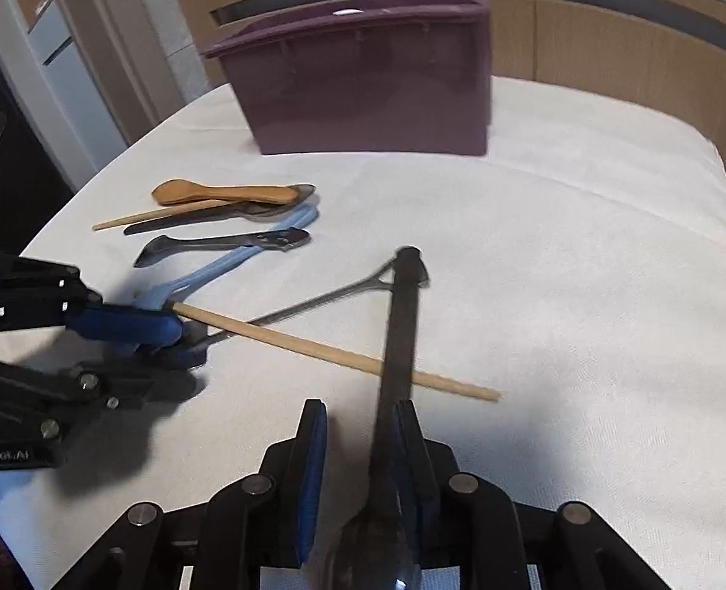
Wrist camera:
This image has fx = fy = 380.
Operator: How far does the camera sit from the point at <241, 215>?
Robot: 240 millimeters
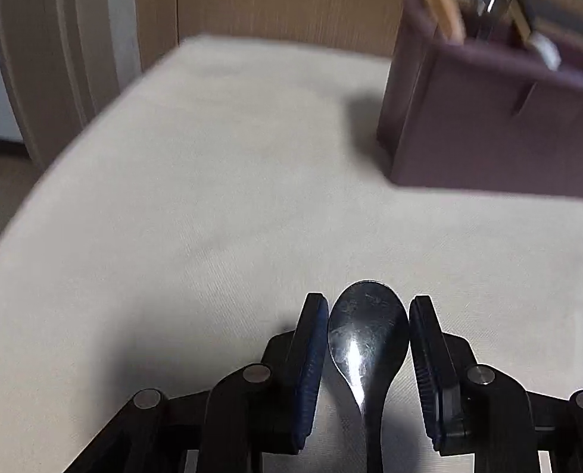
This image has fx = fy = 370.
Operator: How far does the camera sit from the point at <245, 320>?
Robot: 163 millimeters
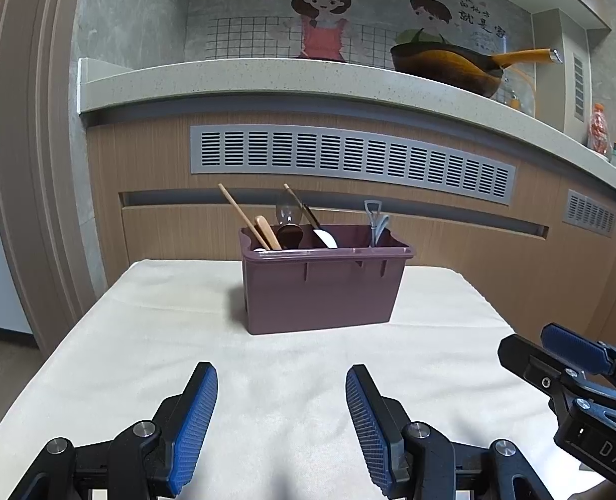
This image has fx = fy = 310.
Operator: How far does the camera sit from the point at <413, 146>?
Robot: 477 millimeters
